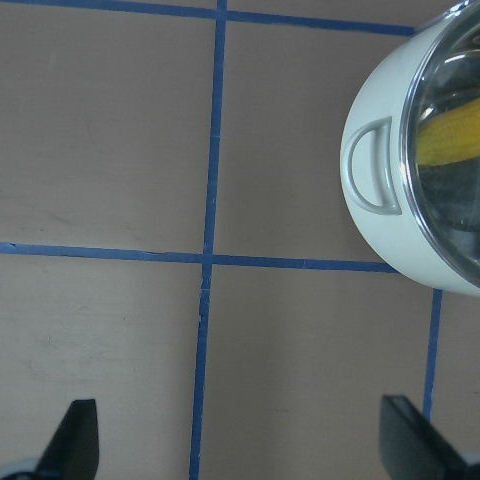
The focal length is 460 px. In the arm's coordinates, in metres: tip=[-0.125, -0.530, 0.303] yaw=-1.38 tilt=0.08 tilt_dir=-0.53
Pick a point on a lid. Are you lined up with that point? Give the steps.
Lid: at (459, 115)
Spot straight below the gripper: (195, 286)
Offset right in the image ≈ 0.221 m
Offset up in the image ≈ 0.152 m
Image right, in the arm's axes = (cos(yaw), sin(yaw)) = (cos(-1.38), sin(-1.38)) = (0.190, -0.982)
Image up, in the arm's axes = (-sin(yaw), cos(yaw)) = (0.982, 0.190)
Move = offset right · image right + offset up · image up = 0.221 · (0.190, -0.982) + 0.152 · (0.982, 0.190) = (0.191, -0.188) m
New position = tip + move = (-0.125, -0.530) + (0.191, -0.188) = (0.066, -0.718) m
Distance to move = √(0.191² + (-0.188)²) = 0.268 m
Lined up (within 0.02 m)? 0.268 ≥ 0.02, so no
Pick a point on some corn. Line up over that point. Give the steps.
Corn: at (477, 129)
Spot straight below the gripper: (195, 286)
Offset right in the image ≈ 0.227 m
Offset up in the image ≈ 0.137 m
Image right, in the arm's axes = (cos(yaw), sin(yaw)) = (cos(-1.38), sin(-1.38)) = (0.190, -0.982)
Image up, in the arm's axes = (-sin(yaw), cos(yaw)) = (0.982, 0.190)
Move = offset right · image right + offset up · image up = 0.227 · (0.190, -0.982) + 0.137 · (0.982, 0.190) = (0.178, -0.197) m
New position = tip + move = (-0.125, -0.530) + (0.178, -0.197) = (0.053, -0.727) m
Distance to move = √(0.178² + (-0.197)²) = 0.266 m
Lined up already (within 0.02 m)? 0.266 ≥ 0.02, so no
